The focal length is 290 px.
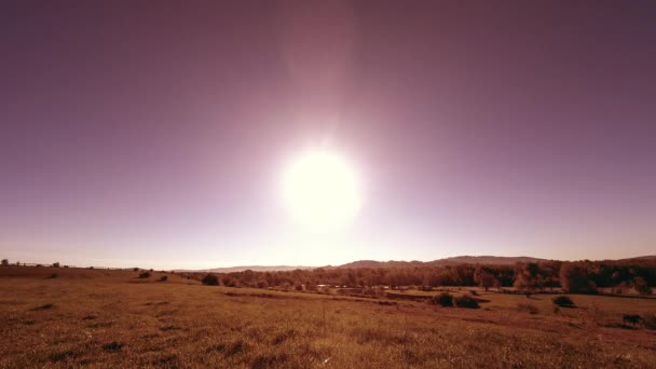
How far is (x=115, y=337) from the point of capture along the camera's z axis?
58.0ft

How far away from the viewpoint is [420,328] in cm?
2502

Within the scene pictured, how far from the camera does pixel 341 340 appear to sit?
18734mm

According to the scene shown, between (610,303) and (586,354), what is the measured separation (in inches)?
3050

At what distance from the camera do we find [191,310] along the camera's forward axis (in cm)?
3075

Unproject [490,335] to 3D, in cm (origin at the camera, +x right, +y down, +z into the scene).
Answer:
(1268, 1175, 2288)

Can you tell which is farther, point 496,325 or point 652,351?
point 496,325

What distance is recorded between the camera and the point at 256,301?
47.8 metres

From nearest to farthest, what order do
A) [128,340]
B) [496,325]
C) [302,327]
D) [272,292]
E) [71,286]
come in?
[128,340] → [302,327] → [496,325] → [71,286] → [272,292]

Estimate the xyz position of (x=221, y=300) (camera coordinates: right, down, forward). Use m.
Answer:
(-16.08, 17.55, 44.34)

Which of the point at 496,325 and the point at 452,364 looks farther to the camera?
the point at 496,325

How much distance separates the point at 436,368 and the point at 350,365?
3.97 metres

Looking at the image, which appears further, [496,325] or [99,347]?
[496,325]

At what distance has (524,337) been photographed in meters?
23.0

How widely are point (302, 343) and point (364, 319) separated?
14.3m

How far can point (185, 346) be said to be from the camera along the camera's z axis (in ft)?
52.6

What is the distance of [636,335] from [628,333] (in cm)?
74

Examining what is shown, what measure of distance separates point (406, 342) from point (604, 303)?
84.8m

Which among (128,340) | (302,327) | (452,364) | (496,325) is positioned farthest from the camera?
(496,325)

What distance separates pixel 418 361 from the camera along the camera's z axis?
1451 cm

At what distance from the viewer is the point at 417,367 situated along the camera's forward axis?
13.5 metres

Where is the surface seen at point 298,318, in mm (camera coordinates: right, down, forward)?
(-2771, 12543, 27359)

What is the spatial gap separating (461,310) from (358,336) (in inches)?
1814
